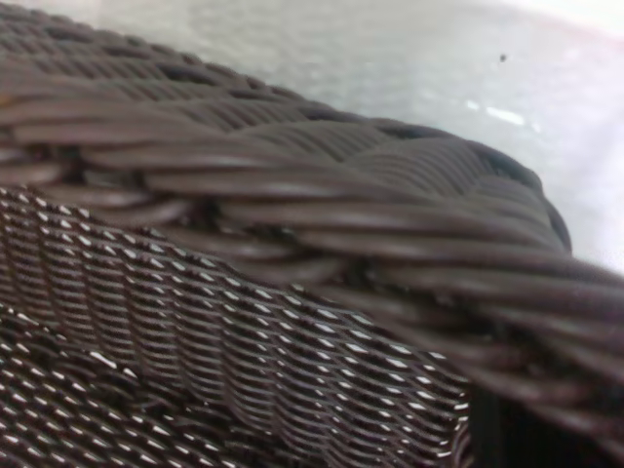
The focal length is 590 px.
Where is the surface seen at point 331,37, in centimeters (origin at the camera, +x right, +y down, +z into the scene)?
(1.0, -7.7, 22.7)

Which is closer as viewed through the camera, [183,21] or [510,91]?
[510,91]

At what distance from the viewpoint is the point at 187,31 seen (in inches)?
9.79

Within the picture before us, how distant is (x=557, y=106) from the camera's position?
0.204 metres

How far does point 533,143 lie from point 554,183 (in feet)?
0.054

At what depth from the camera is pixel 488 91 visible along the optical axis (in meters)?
0.211

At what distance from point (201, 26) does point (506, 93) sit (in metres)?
0.124

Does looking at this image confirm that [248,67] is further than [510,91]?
Yes

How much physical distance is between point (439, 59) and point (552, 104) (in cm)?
4.2

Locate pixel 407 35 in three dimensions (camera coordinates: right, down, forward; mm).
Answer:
(36, -74, 215)

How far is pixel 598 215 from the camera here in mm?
213

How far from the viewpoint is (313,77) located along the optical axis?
9.23 inches

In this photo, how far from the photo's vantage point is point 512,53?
20.4 cm

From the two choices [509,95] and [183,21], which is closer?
[509,95]

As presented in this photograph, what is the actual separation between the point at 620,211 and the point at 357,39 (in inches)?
4.43

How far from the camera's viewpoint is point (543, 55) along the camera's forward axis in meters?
0.200

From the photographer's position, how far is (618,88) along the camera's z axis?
195 millimetres

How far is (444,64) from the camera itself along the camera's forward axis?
21.4 cm

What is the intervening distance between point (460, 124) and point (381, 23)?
4.7 centimetres

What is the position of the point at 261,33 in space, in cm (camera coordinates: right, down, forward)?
(-1.8, -8.2, 23.7)

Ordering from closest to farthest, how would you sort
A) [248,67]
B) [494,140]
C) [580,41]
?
[580,41], [494,140], [248,67]

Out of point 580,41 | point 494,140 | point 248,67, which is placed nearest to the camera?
point 580,41

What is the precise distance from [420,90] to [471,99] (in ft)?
0.061
